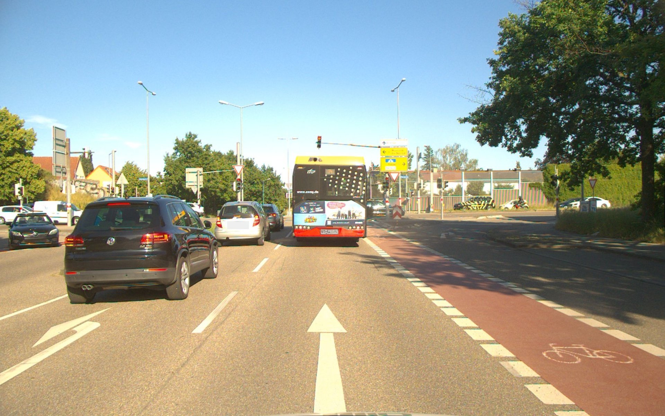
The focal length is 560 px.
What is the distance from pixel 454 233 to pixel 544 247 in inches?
345

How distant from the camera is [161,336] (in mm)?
6673

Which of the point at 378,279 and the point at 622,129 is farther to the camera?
the point at 622,129

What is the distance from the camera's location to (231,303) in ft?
28.7

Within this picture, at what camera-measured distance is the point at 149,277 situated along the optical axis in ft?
27.3

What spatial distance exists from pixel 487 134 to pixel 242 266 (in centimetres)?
1433

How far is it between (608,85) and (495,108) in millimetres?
5261

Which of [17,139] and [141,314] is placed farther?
[17,139]

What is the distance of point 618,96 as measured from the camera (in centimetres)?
2293

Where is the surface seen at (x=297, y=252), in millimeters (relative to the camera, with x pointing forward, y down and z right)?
(17450, 1416, -1258)

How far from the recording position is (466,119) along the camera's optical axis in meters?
24.3

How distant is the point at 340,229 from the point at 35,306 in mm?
10987

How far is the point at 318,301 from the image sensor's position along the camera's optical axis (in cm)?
887

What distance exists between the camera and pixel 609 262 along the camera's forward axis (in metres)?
14.5

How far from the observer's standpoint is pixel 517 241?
2059 centimetres

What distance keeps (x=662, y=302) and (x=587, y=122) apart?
15.7 meters

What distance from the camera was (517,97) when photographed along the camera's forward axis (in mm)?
21486

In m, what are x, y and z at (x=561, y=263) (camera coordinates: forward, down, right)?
(14.93, 1.49, 5.98)

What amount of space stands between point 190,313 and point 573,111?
1883 cm

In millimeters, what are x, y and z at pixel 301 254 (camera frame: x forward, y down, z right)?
(16658, 1422, -1081)

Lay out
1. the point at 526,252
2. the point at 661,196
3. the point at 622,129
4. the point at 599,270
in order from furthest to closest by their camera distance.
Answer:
the point at 661,196, the point at 622,129, the point at 526,252, the point at 599,270

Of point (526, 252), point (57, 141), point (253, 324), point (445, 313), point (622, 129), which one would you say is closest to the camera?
point (253, 324)

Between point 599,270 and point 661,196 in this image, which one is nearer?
point 599,270
